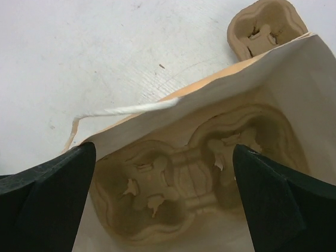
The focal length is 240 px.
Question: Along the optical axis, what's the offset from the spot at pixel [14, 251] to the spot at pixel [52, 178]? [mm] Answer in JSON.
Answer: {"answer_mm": 20}

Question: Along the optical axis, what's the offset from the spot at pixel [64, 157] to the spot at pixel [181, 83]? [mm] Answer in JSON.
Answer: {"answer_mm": 297}

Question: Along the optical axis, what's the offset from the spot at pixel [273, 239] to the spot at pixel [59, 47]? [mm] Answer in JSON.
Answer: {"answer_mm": 349}

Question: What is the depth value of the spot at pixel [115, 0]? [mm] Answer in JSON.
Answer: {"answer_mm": 435}

